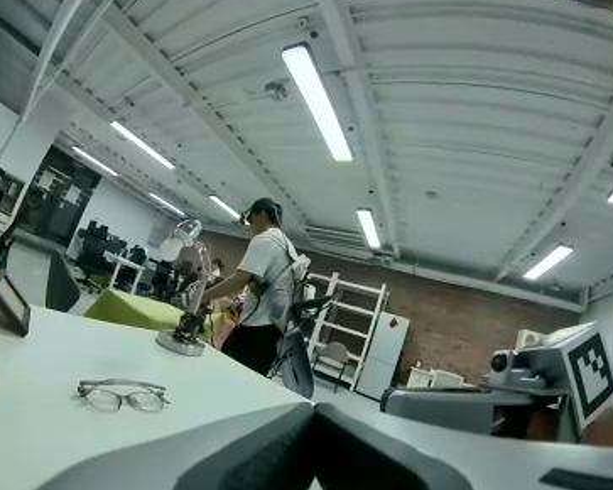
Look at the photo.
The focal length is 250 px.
I need to know which of point x=460, y=342 and point x=357, y=80 is farther from the camera. Format: JSON -> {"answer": "point x=460, y=342"}
how far away is point x=515, y=284 from the camera in this shot
Use metres. Format: JSON -> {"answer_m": 3.94}
how about point x=331, y=102, is it farther than 0.8 m from the camera
Format: JSON -> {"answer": true}
Pick the nearer of point x=323, y=163 and point x=228, y=80. Format: JSON -> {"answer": "point x=228, y=80"}
i need the depth for point x=181, y=93
Use metres. Format: JSON -> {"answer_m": 2.49}
